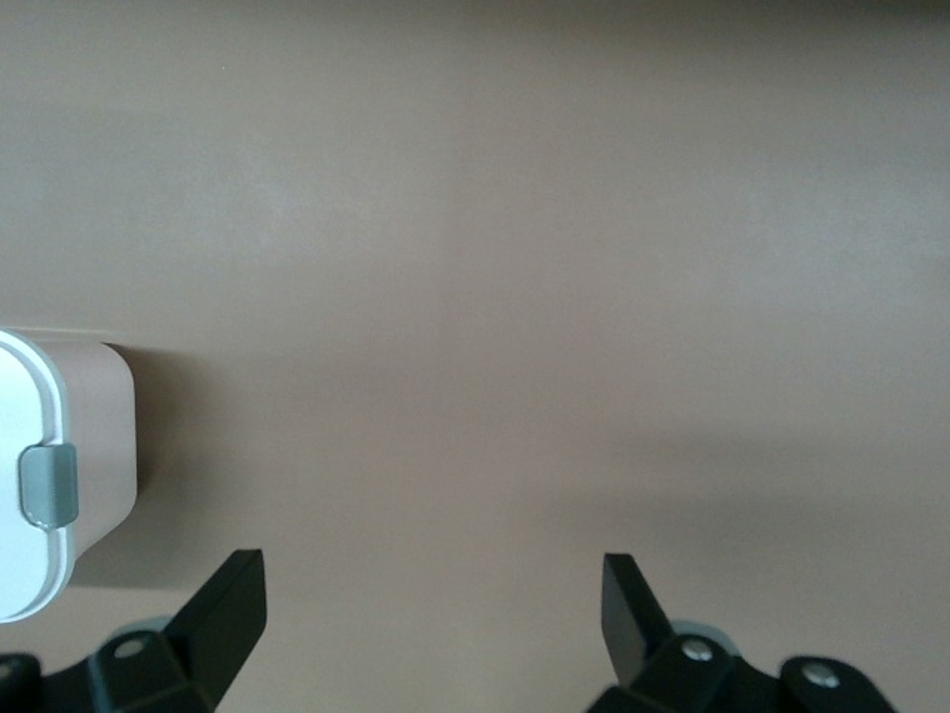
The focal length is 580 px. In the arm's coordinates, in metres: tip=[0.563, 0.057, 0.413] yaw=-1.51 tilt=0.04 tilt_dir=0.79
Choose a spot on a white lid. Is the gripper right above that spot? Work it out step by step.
White lid: at (37, 474)
Going straight down, the gripper lands at: (475, 383)
Error right in the image ≈ -0.315 m
Error up in the image ≈ -0.041 m
Image right, in the arm's axes = (cos(yaw), sin(yaw)) = (cos(-1.51), sin(-1.51)) = (0.061, -0.998)
Image up, in the arm's axes = (-sin(yaw), cos(yaw)) = (0.998, 0.061)
Move = error right * image right + error up * image up = -0.315 * (0.061, -0.998) + (-0.041) * (0.998, 0.061) = (-0.060, 0.312) m
Target = tip + move = (0.563, 0.057) + (-0.060, 0.312) = (0.503, 0.369) m
Distance to move = sqrt((-0.060)^2 + 0.312^2) = 0.318 m
Lined up (within 0.02 m)? 0.318 >= 0.02, so no
